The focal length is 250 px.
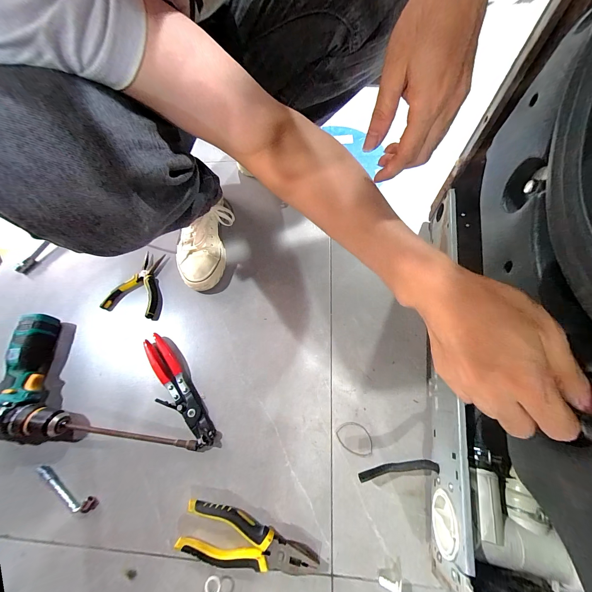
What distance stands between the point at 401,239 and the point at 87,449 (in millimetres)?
507

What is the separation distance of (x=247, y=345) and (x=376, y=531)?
0.321 meters

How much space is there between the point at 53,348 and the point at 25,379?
5.9 centimetres

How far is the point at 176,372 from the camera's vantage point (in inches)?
16.53

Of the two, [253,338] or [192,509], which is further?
[253,338]

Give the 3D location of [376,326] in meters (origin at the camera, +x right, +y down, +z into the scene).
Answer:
(0.146, 0.054, 0.450)

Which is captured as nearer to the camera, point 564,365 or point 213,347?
point 564,365

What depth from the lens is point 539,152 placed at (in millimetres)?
236

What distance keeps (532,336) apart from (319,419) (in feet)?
1.009

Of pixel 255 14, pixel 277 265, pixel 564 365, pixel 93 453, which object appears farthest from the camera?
pixel 277 265

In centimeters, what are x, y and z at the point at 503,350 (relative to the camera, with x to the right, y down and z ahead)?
(14.2, 3.7, 17.0)

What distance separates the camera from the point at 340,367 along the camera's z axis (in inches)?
16.81

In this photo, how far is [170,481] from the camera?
0.358 m

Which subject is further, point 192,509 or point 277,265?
point 277,265

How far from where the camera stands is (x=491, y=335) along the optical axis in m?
0.174

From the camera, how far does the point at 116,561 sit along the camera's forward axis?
1.049ft

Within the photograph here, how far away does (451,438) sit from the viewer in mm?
302

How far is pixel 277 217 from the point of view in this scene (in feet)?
1.873

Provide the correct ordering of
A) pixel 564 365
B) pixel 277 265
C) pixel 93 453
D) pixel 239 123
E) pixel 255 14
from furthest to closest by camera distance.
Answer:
pixel 277 265 → pixel 93 453 → pixel 255 14 → pixel 239 123 → pixel 564 365

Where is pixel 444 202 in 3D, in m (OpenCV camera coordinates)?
(0.267, -0.169, 0.448)

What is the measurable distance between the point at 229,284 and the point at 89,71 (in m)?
0.370

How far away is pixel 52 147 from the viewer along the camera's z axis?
13.8 centimetres

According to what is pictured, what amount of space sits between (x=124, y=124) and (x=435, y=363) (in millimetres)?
303
